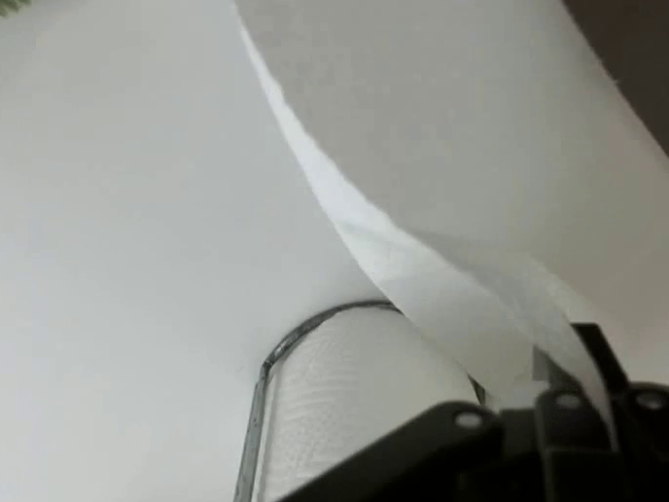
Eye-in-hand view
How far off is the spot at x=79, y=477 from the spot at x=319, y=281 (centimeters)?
16.7
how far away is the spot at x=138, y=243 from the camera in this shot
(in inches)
14.1
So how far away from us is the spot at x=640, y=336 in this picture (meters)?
0.371
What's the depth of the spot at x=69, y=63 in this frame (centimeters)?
33.4
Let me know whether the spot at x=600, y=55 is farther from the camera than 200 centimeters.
no
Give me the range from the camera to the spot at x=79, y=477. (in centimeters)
39.6
